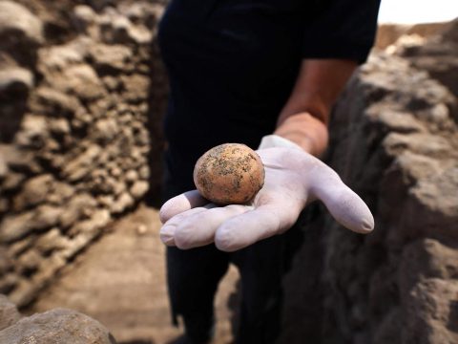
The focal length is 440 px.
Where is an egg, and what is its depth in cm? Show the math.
Location: (229, 174)
Opposite edges: (194, 177), (263, 171)
Size in the image = sqrt((263 - 194)^2 + (177 - 171)^2) = 69 px
Real size: about 5.5 cm
Depth = focal length * real size / size in the image = 440 * 5.5 / 69 = 35.1 cm
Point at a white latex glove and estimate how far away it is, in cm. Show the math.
Location: (267, 204)
Opposite edges: (160, 229), (343, 183)
Size in the image = sqrt((343 - 160)^2 + (229 - 183)^2) = 189 px
Real size: about 13.5 cm
Depth = focal length * real size / size in the image = 440 * 13.5 / 189 = 31.4 cm
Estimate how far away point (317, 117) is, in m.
0.455
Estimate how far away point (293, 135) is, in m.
0.418
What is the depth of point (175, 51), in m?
0.475
